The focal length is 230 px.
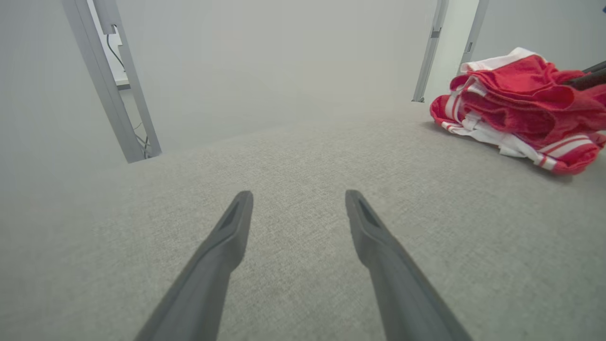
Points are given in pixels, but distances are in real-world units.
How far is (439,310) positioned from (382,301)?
1.6cm

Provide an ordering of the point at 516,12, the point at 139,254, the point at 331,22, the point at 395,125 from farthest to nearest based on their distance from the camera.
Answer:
the point at 516,12
the point at 331,22
the point at 395,125
the point at 139,254

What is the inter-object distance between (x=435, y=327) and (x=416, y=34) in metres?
1.036

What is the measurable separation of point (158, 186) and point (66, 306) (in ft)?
0.357

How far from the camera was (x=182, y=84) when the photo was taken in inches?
19.42

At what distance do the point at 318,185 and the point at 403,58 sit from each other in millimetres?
871

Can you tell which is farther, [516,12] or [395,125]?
[516,12]

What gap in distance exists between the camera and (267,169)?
22.3 centimetres

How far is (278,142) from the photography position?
28.4 centimetres

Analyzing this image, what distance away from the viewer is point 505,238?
156mm

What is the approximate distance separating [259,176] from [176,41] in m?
0.424

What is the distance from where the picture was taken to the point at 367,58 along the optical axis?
753mm

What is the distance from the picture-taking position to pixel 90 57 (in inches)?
15.25

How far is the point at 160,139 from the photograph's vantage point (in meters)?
0.514

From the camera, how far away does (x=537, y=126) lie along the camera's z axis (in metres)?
0.244

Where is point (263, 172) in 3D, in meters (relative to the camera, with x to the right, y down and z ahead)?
(-0.037, -0.008, 0.218)

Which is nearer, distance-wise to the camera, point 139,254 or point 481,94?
point 139,254

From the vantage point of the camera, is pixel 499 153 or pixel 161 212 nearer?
pixel 161 212

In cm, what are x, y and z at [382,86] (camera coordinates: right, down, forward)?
(29.3, -34.8, 85.4)

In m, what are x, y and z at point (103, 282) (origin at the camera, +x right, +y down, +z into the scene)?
(-0.110, 0.056, 0.123)

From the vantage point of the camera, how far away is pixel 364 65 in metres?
0.757

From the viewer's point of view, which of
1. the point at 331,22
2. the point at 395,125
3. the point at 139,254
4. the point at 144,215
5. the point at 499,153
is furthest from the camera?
the point at 331,22

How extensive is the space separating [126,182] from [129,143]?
0.348m
